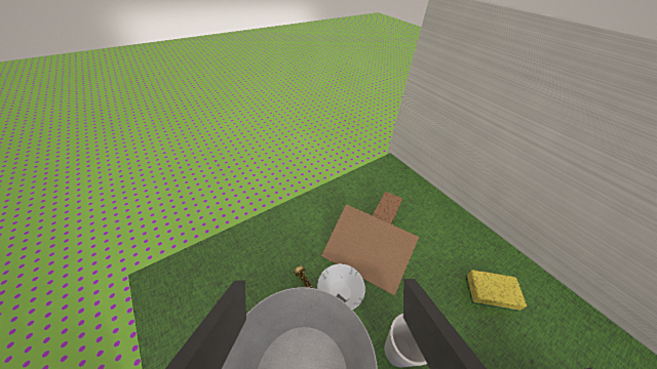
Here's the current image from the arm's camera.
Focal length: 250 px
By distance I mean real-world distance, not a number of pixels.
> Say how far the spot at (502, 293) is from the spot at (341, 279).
0.303 m.
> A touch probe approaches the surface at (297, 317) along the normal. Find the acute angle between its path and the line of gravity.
70°.
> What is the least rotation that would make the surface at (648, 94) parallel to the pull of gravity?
0°.
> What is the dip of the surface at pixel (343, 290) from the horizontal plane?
1°.
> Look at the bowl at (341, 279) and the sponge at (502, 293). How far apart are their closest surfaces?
0.211 m.
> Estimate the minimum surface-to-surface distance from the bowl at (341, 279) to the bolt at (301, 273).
0.020 m.
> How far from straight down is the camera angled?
44°.
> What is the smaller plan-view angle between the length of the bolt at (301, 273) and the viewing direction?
37°.
